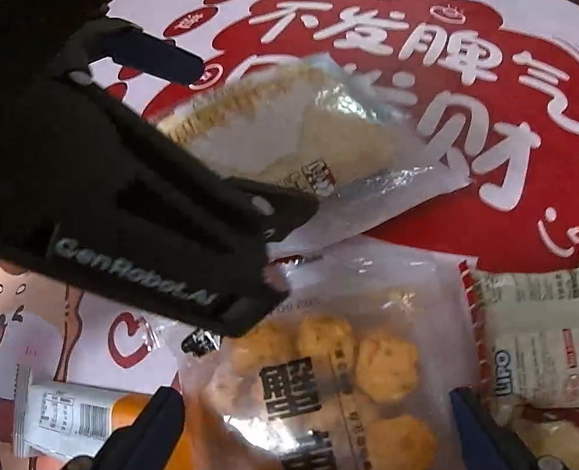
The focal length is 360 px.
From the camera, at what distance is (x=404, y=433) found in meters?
0.084

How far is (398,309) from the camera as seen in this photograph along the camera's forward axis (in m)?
0.103

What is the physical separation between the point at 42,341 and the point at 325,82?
0.220 metres

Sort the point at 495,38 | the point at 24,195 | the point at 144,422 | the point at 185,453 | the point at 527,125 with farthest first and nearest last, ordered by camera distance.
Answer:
the point at 495,38
the point at 527,125
the point at 185,453
the point at 144,422
the point at 24,195

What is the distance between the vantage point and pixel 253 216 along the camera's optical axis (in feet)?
0.289

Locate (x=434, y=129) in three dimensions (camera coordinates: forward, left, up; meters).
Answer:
(0.186, -0.081, 0.062)

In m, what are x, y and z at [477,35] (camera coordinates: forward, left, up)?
(0.231, -0.147, 0.171)

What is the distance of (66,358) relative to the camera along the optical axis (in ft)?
0.535

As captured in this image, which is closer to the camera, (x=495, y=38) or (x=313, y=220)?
(x=313, y=220)

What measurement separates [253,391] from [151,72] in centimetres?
15.5

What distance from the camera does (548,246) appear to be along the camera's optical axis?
0.142m

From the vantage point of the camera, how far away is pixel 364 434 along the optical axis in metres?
0.085

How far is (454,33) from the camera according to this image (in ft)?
0.771

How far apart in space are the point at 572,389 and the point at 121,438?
15.5 centimetres

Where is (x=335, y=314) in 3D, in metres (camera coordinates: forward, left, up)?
(0.105, -0.014, -0.024)

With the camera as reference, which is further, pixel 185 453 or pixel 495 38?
pixel 495 38

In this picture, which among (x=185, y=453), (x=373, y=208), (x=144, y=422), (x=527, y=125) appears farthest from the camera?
(x=527, y=125)

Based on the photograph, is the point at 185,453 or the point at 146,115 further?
the point at 146,115

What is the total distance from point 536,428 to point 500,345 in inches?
1.40

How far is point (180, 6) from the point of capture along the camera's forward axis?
35.2cm

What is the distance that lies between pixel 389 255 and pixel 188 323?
0.106m

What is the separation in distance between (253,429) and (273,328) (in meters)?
0.032

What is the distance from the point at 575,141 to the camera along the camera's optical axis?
0.552ft
